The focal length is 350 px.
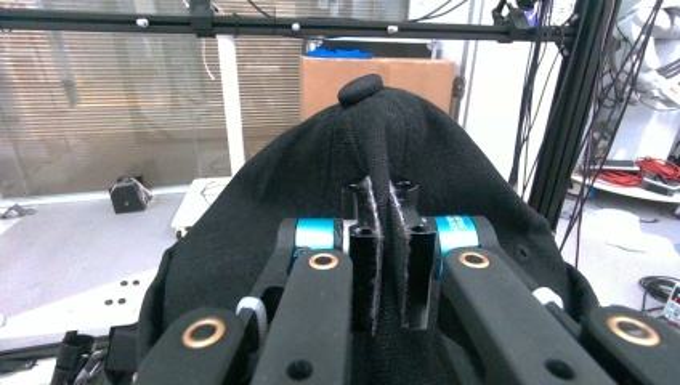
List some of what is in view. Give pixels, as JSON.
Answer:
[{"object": "cap", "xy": [377, 161]}]

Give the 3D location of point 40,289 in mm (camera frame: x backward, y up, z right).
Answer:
(-1453, -410, -1256)

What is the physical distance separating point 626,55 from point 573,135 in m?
1.52

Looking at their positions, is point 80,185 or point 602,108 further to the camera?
point 602,108

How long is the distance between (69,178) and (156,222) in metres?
0.62

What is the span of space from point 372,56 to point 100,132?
5.172ft

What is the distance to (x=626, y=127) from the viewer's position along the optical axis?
2.39 m

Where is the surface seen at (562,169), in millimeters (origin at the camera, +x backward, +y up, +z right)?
(-1163, 76, 746)

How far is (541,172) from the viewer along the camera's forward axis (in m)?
1.20

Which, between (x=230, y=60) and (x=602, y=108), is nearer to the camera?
(x=230, y=60)

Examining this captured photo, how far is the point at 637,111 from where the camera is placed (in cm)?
232.0

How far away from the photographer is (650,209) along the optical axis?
229.9 centimetres

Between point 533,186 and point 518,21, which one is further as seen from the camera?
point 533,186

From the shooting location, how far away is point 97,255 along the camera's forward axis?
165.7cm

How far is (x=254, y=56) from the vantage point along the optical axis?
6.317ft

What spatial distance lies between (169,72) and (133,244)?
0.94 m

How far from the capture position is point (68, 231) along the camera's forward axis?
182.6 centimetres

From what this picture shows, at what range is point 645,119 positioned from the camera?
229.3 cm
